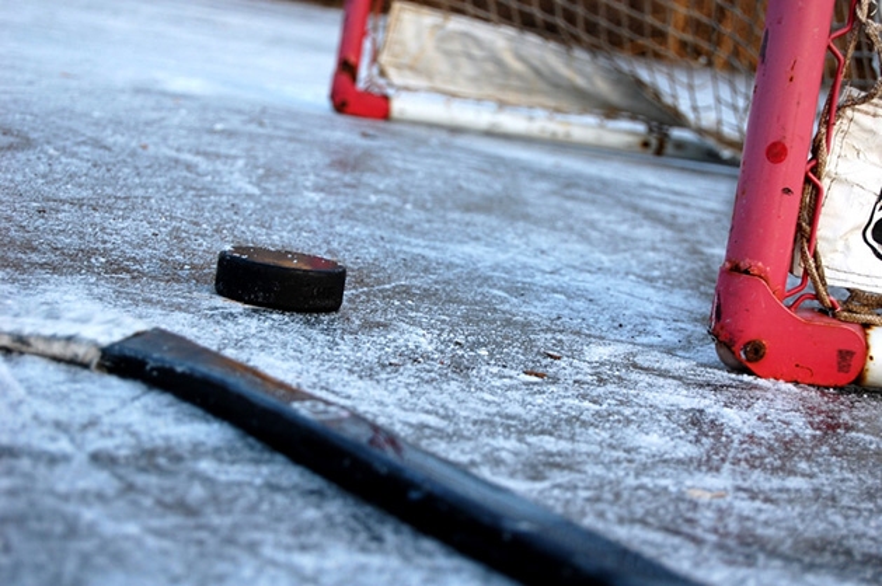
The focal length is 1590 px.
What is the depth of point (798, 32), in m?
0.938
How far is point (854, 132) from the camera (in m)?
0.967
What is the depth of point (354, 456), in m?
0.736
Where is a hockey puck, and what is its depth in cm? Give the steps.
Location: (281, 279)
Opposite edges: (218, 271), (344, 288)
Apparent size = sqrt((344 - 218)^2 + (288 - 271)^2) = 127 px
True size ≈ 7.6 cm
Distance from the camera = focal length * true size / apparent size = 1590 * 7.6 / 127 = 95.1 cm
